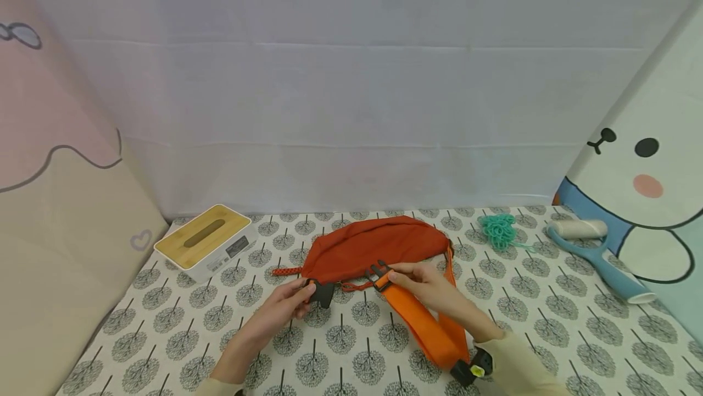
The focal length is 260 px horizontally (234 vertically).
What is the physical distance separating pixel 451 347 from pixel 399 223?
0.906 feet

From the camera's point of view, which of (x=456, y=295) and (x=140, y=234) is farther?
(x=140, y=234)

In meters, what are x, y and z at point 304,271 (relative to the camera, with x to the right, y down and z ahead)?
(-0.092, 0.153, 0.491)

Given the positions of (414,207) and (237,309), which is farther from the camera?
(414,207)

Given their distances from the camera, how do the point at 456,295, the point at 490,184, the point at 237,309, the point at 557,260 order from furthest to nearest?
the point at 490,184 > the point at 557,260 > the point at 237,309 > the point at 456,295

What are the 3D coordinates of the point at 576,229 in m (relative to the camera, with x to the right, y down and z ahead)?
(0.469, 0.073, 0.551)

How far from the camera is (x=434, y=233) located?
1.813 feet

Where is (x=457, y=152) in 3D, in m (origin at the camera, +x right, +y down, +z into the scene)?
(0.225, -0.108, 0.566)

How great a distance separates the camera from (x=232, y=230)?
1.784 ft

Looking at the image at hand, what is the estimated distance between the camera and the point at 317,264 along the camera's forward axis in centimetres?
50.1

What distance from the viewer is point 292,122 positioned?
1.622 feet

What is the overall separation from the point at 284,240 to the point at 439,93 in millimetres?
465

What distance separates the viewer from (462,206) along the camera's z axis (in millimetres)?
664

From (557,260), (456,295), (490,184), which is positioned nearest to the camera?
(456,295)

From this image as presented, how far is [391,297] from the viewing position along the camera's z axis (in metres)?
0.396

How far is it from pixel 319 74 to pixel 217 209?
38.9 cm

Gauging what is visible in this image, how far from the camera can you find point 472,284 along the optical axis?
1.671ft

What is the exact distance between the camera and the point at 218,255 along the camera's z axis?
0.524m

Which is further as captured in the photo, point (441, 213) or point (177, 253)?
point (441, 213)

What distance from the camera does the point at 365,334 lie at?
444mm

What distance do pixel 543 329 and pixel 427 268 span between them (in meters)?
0.252

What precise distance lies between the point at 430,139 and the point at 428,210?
0.211m

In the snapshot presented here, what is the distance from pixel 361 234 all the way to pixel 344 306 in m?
0.157
